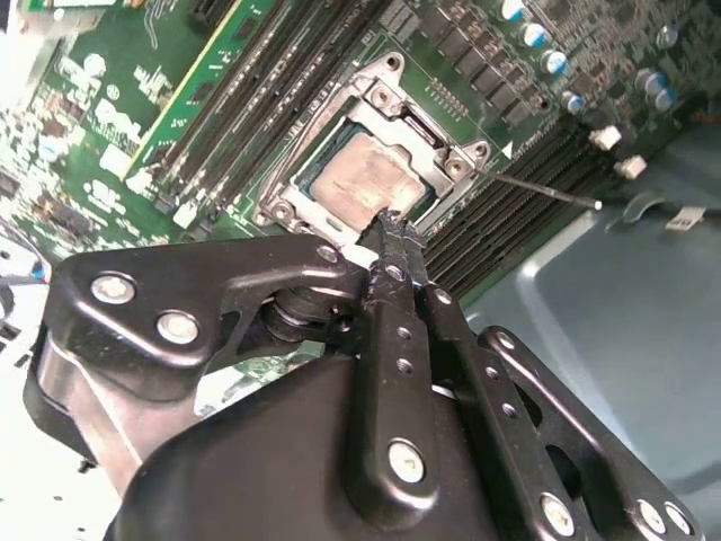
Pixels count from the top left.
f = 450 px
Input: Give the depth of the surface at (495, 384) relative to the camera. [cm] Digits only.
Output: 8.9
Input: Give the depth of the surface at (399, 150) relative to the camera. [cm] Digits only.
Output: 19.8
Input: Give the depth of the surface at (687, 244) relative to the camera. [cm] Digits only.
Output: 17.3
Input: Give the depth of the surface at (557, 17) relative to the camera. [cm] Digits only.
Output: 17.7
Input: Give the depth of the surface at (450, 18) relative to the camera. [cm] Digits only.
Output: 17.3
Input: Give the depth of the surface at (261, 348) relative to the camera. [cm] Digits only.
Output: 10.4
